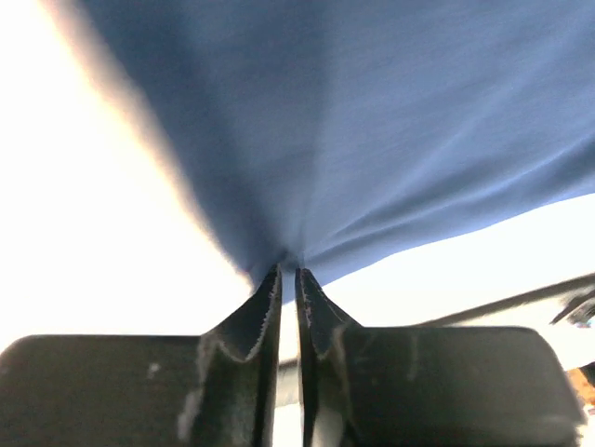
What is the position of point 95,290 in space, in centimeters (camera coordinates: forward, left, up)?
(15.4, 8.6, -2.7)

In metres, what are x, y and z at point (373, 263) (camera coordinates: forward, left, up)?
(0.194, -0.040, -0.020)

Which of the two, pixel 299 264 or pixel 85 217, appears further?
pixel 299 264

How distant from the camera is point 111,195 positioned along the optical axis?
0.119m

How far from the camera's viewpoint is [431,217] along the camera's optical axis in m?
0.177

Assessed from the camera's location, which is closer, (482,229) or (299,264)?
(299,264)

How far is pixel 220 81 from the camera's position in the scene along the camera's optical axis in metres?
0.093

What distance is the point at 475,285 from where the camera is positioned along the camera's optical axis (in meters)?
0.273

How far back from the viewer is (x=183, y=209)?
0.131m

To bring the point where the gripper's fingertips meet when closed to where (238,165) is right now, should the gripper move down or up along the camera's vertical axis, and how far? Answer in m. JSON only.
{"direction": "up", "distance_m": 0.037}

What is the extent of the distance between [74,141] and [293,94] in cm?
6.3

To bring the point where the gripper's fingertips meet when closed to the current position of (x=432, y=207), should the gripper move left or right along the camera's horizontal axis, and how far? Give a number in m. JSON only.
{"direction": "right", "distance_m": 0.063}

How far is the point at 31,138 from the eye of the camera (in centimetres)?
9.8

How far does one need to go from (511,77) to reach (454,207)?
2.77 inches

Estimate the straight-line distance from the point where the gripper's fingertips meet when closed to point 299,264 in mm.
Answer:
21

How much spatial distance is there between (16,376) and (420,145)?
12.6cm

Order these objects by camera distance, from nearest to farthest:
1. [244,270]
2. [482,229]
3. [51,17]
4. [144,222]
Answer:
[51,17] → [144,222] → [244,270] → [482,229]

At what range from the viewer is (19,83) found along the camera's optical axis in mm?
87

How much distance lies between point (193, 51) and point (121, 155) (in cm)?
4.2

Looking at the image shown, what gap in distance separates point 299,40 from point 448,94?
54 millimetres

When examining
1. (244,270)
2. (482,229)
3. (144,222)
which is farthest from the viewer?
(482,229)

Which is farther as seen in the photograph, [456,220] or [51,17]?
[456,220]

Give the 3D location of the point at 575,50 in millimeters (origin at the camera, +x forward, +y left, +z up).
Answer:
(113, -87, 55)

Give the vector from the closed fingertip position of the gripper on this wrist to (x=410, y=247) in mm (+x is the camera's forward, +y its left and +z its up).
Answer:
(46, -63, 7)

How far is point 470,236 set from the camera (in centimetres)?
20.8

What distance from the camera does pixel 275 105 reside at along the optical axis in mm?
102

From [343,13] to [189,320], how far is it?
0.534 ft
